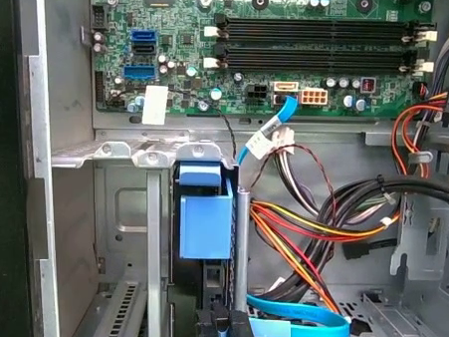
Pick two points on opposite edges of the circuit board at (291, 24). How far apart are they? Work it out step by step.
True size ≈ 21.8 cm
Edges: (93, 24), (403, 24)
Apparent size = 403 − 93 = 310 px
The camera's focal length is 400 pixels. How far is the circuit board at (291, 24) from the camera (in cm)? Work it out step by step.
Distance from the camera = focal length × true size / apparent size = 400 × 21.8 / 310 = 28.1 cm
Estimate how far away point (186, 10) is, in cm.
28.0
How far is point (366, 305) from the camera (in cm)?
31.0
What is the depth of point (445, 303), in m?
0.264
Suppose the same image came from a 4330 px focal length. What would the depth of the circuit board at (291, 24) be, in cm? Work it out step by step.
Distance from the camera = focal length × true size / apparent size = 4330 × 21.8 / 310 = 304.5 cm
